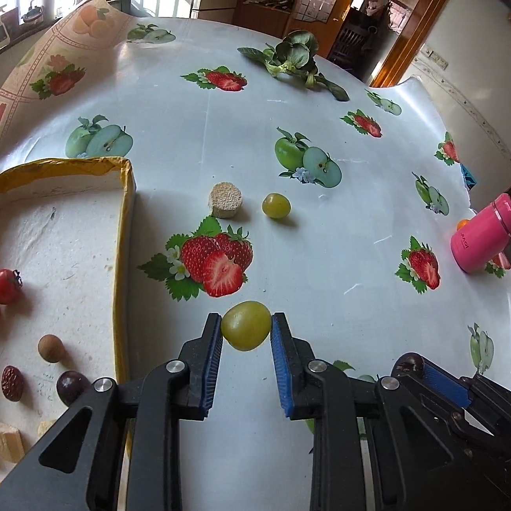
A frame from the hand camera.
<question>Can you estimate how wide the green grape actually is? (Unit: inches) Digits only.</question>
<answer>1.0</answer>
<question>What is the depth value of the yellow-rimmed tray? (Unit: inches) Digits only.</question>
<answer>5.8</answer>
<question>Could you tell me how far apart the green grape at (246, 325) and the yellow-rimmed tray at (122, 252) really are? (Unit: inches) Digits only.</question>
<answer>3.9</answer>
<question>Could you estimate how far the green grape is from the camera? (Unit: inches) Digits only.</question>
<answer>4.2</answer>
